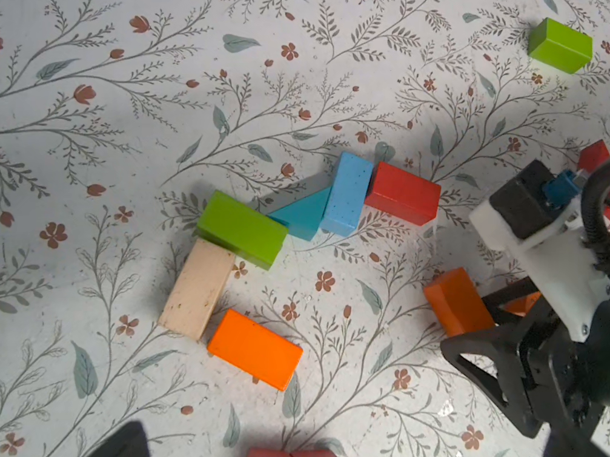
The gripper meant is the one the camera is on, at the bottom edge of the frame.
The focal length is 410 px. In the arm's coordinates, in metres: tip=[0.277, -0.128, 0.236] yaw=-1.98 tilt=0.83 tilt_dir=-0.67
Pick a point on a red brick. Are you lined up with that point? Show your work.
Red brick: pixel (401, 194)
Going straight down, the gripper lands at: (268, 386)
Gap right in the image ~ 0.101 m
Gap up in the image ~ 0.135 m
Image right, in the arm's axes = (cos(yaw), sin(yaw)) = (cos(-1.98), sin(-1.98)) = (-0.398, -0.917)
Image up, in the arm's axes = (-sin(yaw), cos(yaw)) = (0.917, -0.398)
Move = gap right * image right + gap up * image up = 0.101 * (-0.398, -0.917) + 0.135 * (0.917, -0.398) = (0.084, -0.146) m
Goal = tip + move = (0.277, -0.128) + (0.084, -0.146) = (0.361, -0.274) m
Length of the move = sqrt(0.084**2 + (-0.146)**2) = 0.168 m
Lined up (within 0.02 m)? 0.168 >= 0.02, so no
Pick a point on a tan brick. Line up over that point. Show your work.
Tan brick: pixel (195, 298)
Going straight down, the gripper lands at: (268, 386)
Gap right in the image ~ -0.051 m
Gap up in the image ~ 0.052 m
Image right, in the arm's axes = (cos(yaw), sin(yaw)) = (cos(-1.98), sin(-1.98)) = (-0.398, -0.917)
Image up, in the arm's axes = (-sin(yaw), cos(yaw)) = (0.917, -0.398)
Move = gap right * image right + gap up * image up = -0.051 * (-0.398, -0.917) + 0.052 * (0.917, -0.398) = (0.068, 0.026) m
Goal = tip + move = (0.277, -0.128) + (0.068, 0.026) = (0.345, -0.102) m
Length of the move = sqrt(0.068**2 + 0.026**2) = 0.073 m
Lined up before the move (within 0.02 m)? 0.073 >= 0.02, so no
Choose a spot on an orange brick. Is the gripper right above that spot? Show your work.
Orange brick: pixel (254, 347)
Going straight down, the gripper lands at: (268, 386)
Gap right in the image ~ -0.011 m
Gap up in the image ~ 0.023 m
Image right, in the arm's axes = (cos(yaw), sin(yaw)) = (cos(-1.98), sin(-1.98)) = (-0.398, -0.917)
Image up, in the arm's axes = (-sin(yaw), cos(yaw)) = (0.917, -0.398)
Move = gap right * image right + gap up * image up = -0.011 * (-0.398, -0.917) + 0.023 * (0.917, -0.398) = (0.025, 0.001) m
Goal = tip + move = (0.277, -0.128) + (0.025, 0.001) = (0.302, -0.127) m
Length of the move = sqrt(0.025**2 + 0.001**2) = 0.025 m
Lined up (within 0.02 m)? 0.025 >= 0.02, so no
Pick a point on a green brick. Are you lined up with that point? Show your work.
Green brick: pixel (243, 229)
Going straight down, the gripper lands at: (268, 386)
Gap right in the image ~ -0.024 m
Gap up in the image ~ 0.099 m
Image right, in the arm's axes = (cos(yaw), sin(yaw)) = (cos(-1.98), sin(-1.98)) = (-0.398, -0.917)
Image up, in the arm's axes = (-sin(yaw), cos(yaw)) = (0.917, -0.398)
Move = gap right * image right + gap up * image up = -0.024 * (-0.398, -0.917) + 0.099 * (0.917, -0.398) = (0.100, -0.017) m
Goal = tip + move = (0.277, -0.128) + (0.100, -0.017) = (0.377, -0.145) m
Length of the move = sqrt(0.100**2 + (-0.017)**2) = 0.101 m
Lined up (within 0.02 m)? 0.101 >= 0.02, so no
